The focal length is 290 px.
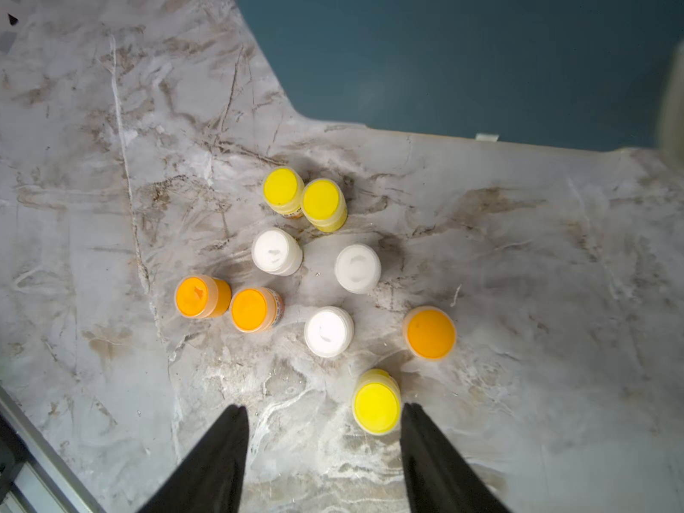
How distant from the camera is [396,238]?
0.793ft

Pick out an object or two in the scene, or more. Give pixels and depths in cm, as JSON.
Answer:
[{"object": "lone yellow can", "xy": [377, 402], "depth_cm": 19.4}, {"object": "marble tabletop", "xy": [585, 265], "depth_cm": 21.9}, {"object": "paint cans", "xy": [328, 331], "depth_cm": 20.5}]

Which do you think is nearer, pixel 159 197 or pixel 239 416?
pixel 239 416

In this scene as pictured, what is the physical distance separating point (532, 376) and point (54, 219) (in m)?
0.477

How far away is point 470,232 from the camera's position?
0.234 m

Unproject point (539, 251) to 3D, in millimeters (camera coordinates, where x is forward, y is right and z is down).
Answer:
(225, 146, -4)

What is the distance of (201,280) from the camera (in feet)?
0.740

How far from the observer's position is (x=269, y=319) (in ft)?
0.717

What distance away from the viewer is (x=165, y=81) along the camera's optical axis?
11.95 inches

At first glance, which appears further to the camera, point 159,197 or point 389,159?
point 159,197

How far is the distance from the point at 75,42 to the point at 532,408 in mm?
594

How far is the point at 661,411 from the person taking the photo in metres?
0.200

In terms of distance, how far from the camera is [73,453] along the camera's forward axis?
0.256 m

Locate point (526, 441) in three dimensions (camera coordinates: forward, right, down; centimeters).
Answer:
(20.8, 12.7, 11.9)

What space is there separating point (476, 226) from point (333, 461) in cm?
20.4

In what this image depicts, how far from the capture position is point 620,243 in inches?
8.58

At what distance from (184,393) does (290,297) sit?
0.125 m

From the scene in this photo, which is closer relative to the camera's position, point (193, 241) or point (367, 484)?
point (367, 484)
